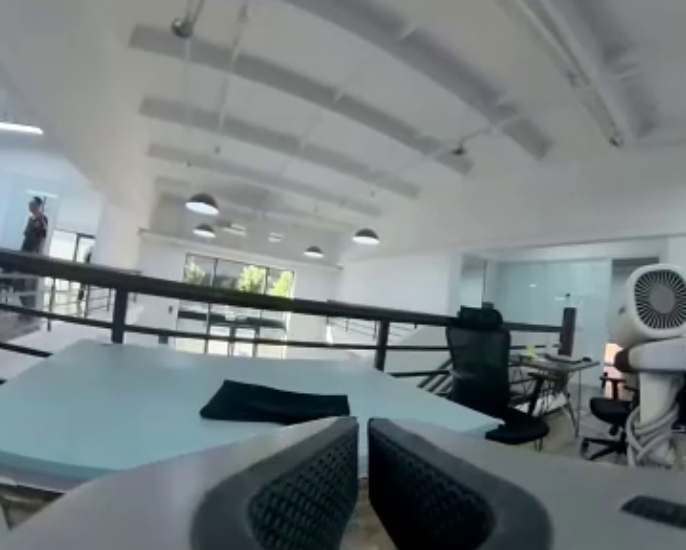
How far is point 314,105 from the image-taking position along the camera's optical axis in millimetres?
3980

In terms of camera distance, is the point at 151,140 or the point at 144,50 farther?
the point at 151,140

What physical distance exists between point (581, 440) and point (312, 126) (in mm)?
5519

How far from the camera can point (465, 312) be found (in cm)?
202.6

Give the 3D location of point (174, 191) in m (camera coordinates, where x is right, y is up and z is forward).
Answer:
(-4.223, 2.074, 6.559)

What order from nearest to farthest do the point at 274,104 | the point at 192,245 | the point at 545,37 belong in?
the point at 545,37
the point at 274,104
the point at 192,245

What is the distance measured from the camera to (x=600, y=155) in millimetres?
3165

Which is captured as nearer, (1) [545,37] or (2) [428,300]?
(1) [545,37]

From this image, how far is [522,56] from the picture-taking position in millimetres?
2245

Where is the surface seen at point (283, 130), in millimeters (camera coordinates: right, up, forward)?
(-1072, 2568, 4784)

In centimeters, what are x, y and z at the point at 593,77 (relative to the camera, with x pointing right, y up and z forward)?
(241.4, 195.5, 189.5)

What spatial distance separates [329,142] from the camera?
501.0cm

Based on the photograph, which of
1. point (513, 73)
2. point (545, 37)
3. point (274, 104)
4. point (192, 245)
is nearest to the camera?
point (545, 37)

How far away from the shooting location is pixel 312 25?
252.8 centimetres

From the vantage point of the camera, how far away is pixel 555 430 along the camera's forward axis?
7.461 ft

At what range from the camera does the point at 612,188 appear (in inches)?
116.75

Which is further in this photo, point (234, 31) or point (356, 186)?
point (356, 186)

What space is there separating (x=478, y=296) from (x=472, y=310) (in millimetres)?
4084

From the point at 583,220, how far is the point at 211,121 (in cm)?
608.8

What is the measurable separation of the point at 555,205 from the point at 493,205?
1.143 m

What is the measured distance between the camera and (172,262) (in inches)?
245.93

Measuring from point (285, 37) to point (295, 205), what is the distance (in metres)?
4.278

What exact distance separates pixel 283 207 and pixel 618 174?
655.7 centimetres
